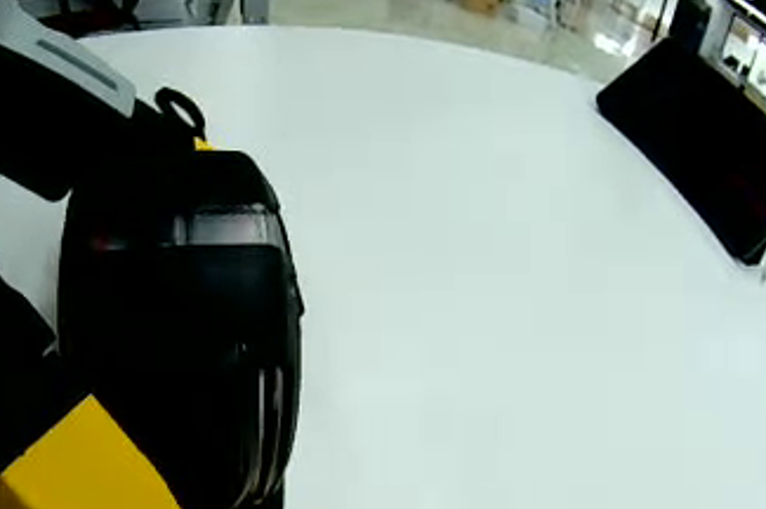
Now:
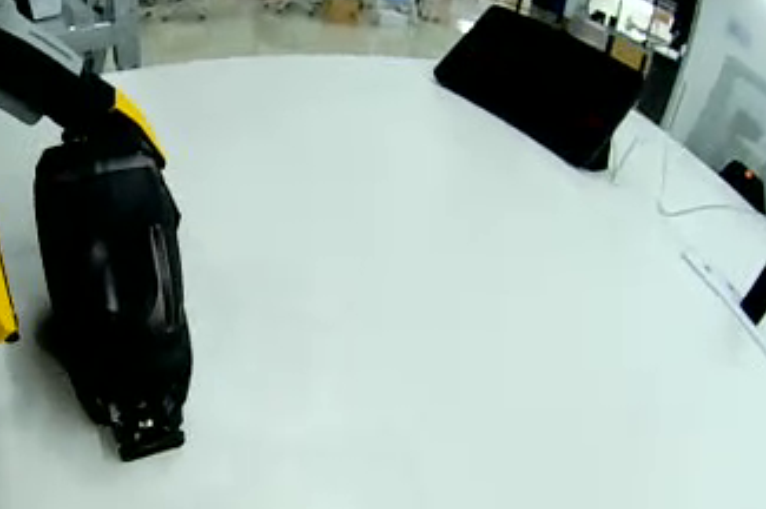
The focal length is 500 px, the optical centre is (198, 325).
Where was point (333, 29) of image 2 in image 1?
[469, 17]
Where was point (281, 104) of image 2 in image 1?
[428, 104]
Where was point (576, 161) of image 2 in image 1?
[734, 250]
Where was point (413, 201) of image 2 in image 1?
[573, 275]
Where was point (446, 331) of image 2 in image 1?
[583, 488]
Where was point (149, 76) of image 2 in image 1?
[277, 37]
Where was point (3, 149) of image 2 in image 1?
hidden
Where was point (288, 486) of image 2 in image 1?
out of view
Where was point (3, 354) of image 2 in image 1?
hidden
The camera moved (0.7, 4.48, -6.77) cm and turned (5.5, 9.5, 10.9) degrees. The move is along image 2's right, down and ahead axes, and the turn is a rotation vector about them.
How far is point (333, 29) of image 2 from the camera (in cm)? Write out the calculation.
Same point in image 1: (469, 17)
Lens distortion: too large to triangulate
Depth by eye ≈ 292.1 cm
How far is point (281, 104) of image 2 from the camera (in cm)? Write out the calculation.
Same point in image 1: (428, 104)
Lens distortion: too large to triangulate
Depth by eye ≈ 40.2 cm
